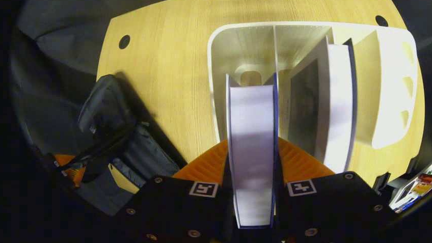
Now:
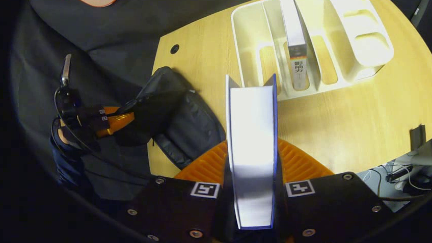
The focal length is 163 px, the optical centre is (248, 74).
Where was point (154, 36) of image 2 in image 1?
[103, 18]
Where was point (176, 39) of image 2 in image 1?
[127, 26]
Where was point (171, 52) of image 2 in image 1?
[120, 45]
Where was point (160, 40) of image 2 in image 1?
[109, 23]
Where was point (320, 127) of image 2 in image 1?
hidden
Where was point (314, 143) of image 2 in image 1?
hidden
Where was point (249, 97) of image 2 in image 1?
moved
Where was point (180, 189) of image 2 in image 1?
on the gripper
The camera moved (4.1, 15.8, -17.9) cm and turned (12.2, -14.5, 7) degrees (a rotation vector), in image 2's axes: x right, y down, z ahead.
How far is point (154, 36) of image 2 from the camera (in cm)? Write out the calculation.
Match in image 1: (103, 18)
Lens distortion: too large to triangulate
Depth by eye ≈ 77.2 cm
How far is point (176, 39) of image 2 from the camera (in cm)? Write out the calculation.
Match in image 1: (127, 26)
Lens distortion: too large to triangulate
Depth by eye ≈ 74.3 cm
